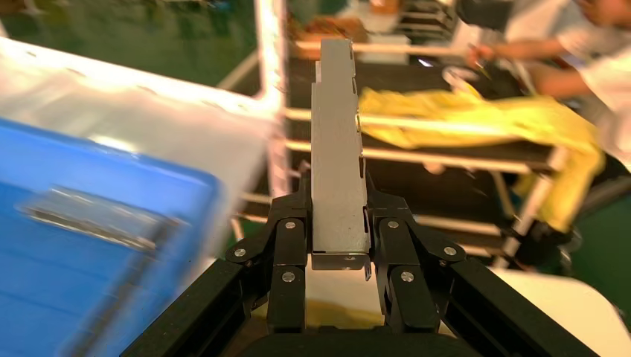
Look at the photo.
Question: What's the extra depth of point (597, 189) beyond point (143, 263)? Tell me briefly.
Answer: by 1014 millimetres

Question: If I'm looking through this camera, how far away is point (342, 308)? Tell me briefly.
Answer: I'd estimate 538 millimetres.

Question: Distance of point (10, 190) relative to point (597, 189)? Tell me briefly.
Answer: The distance is about 1726 millimetres.

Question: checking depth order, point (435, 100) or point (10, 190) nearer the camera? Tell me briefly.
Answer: Point (10, 190), I think.

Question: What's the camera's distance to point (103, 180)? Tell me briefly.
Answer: Estimated at 303 millimetres.

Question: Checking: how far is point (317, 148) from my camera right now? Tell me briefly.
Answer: Approximately 158 millimetres.

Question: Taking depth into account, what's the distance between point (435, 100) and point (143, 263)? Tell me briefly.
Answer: 1203 millimetres or so.

